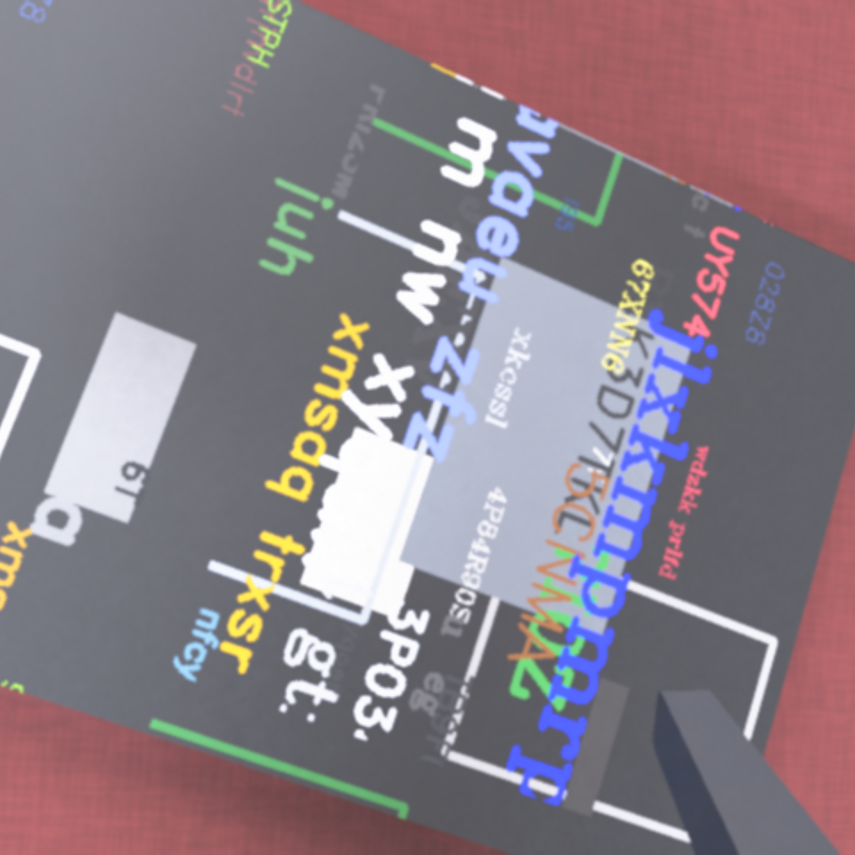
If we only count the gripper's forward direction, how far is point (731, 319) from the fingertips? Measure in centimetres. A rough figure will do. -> 14
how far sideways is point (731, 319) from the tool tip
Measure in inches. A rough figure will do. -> right by 4
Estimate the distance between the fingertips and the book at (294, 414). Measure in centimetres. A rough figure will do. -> 11
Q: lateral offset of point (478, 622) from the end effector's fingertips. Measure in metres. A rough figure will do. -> right by 0.03
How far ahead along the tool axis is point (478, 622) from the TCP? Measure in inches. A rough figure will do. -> 4
